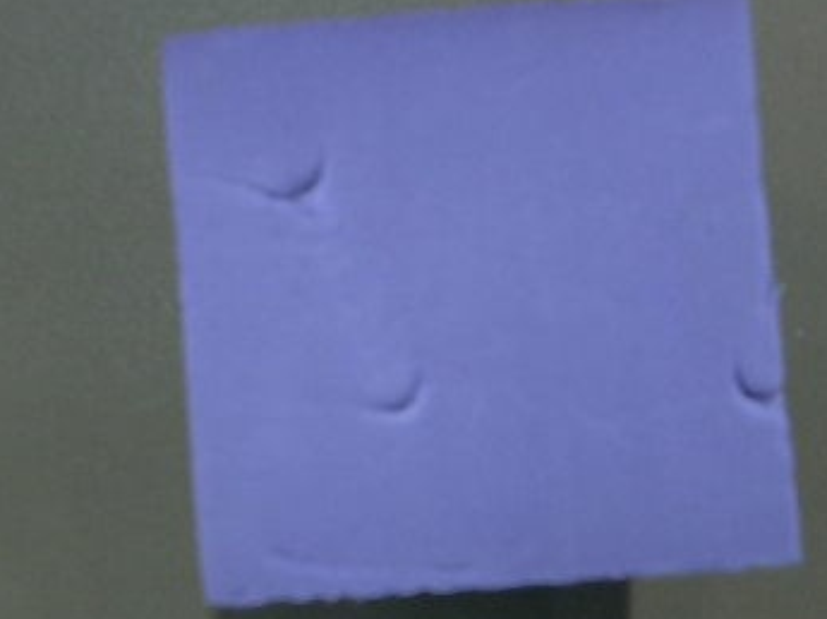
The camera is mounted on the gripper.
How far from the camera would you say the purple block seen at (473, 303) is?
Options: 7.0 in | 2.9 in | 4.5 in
4.5 in
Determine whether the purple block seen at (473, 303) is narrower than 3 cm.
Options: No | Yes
No
